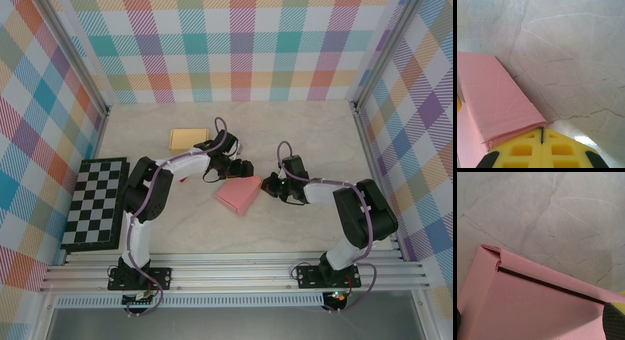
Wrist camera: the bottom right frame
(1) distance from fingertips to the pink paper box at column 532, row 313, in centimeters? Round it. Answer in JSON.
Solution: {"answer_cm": 1}
